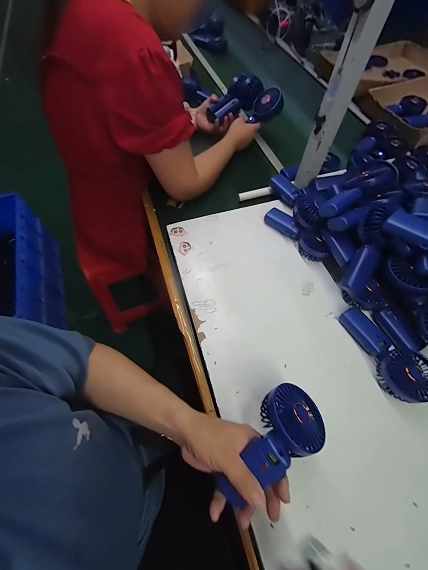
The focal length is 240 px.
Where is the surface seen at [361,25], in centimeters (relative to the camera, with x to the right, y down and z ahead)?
(23.4, -41.2, 38.6)

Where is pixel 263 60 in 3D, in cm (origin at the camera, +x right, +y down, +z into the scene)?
(25.1, -115.0, 124.5)

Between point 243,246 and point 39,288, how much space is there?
1.14 m

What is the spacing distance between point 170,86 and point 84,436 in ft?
1.93

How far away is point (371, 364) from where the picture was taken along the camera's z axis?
18.08 inches

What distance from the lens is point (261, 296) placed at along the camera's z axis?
519mm

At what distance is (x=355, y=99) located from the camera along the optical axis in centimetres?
97.4

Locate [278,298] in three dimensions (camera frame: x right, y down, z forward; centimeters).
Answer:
(13.9, 2.9, 52.1)

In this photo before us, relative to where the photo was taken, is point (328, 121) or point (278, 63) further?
point (278, 63)

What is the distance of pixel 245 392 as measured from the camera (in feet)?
1.39

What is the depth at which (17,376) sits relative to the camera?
0.24 m

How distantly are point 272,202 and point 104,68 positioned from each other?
1.460 feet

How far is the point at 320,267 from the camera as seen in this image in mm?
552

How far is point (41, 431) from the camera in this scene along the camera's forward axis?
0.24 m

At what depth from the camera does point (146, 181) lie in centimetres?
64.0

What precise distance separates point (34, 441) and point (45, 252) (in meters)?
1.42

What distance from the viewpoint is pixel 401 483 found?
1.234 ft

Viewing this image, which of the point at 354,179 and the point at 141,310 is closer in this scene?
the point at 354,179

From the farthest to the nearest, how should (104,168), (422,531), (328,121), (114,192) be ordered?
(114,192) → (104,168) → (328,121) → (422,531)

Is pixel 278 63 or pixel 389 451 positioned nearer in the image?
pixel 389 451

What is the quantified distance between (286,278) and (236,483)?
0.38 m

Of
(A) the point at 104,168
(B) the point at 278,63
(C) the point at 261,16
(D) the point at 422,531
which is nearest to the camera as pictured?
(D) the point at 422,531

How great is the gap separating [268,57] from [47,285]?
5.369 feet
